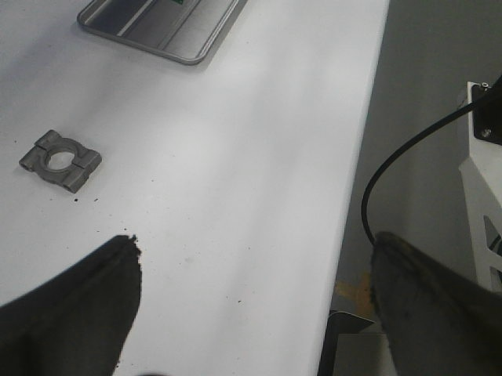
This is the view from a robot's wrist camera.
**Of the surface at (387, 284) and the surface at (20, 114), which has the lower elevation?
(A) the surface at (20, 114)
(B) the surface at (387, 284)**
A

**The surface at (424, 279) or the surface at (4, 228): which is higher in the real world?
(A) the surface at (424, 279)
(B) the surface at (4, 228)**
A

